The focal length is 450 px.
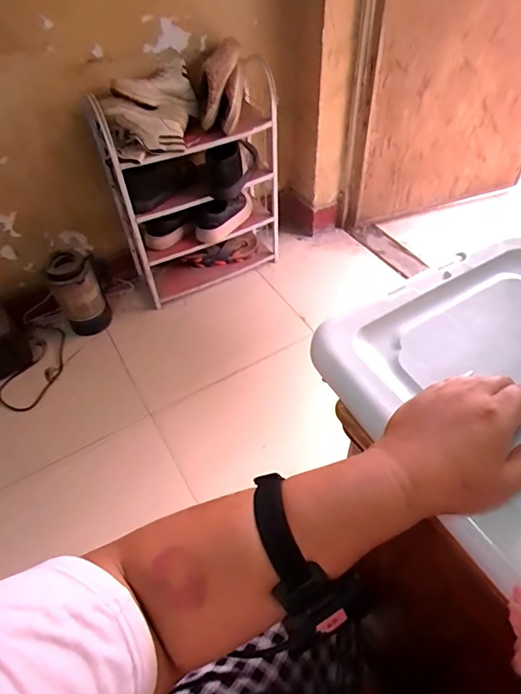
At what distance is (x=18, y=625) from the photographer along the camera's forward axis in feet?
0.769

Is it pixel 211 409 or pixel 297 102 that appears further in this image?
pixel 297 102

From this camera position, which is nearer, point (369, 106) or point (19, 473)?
point (19, 473)

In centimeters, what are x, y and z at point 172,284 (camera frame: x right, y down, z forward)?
(-30.3, -21.6, 156.5)

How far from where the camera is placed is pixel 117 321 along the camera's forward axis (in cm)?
149.2

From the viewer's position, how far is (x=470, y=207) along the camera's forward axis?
194.2 centimetres

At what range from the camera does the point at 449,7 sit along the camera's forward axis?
1373 millimetres

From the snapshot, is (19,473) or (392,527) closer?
(392,527)

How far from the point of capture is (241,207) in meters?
1.544

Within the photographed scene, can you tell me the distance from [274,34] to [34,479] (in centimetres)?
151.6

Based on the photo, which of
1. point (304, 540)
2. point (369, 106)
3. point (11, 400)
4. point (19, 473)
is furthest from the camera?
point (369, 106)

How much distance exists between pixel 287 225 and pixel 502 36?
92.2 cm

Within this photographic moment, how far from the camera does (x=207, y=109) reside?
128.9cm

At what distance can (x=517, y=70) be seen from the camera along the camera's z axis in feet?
5.174

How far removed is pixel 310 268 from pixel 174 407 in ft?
2.403

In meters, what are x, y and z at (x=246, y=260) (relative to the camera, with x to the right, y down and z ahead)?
(-0.049, -0.316, 1.653)

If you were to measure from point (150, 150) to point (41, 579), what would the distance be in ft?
3.936

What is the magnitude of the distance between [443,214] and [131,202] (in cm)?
129.3

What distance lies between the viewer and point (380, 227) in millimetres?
1846

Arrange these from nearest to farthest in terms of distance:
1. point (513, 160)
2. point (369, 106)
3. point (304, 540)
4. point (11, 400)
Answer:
point (304, 540), point (11, 400), point (369, 106), point (513, 160)

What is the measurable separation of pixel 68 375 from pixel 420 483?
4.232 feet

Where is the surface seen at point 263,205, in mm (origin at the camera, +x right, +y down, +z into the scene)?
(12, -502, 1605)

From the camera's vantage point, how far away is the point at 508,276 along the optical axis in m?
0.486
